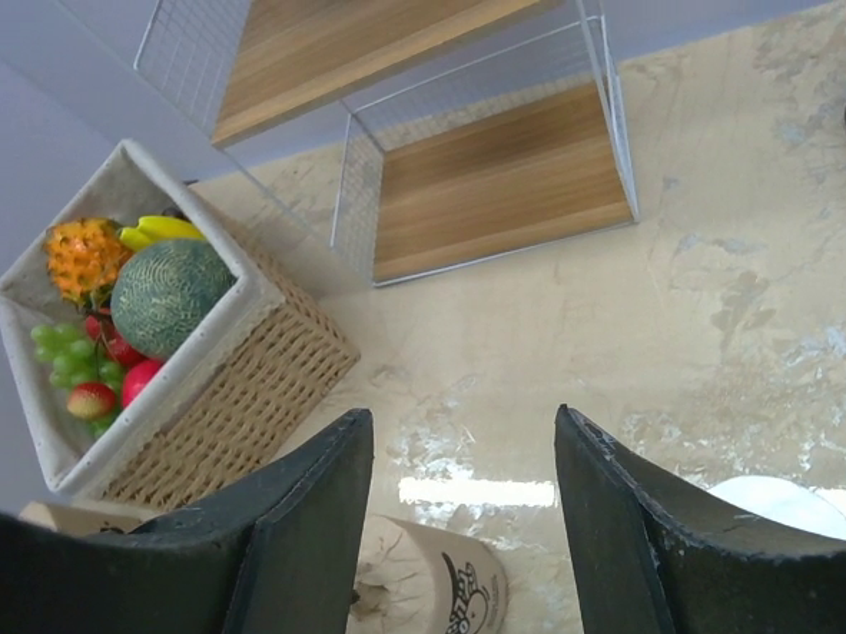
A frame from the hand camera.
**The tan paper towel roll at [428, 614] on the left side of the tool?**
yep

**The fruit basket at [265, 354] on the left side of the tool?**
yep

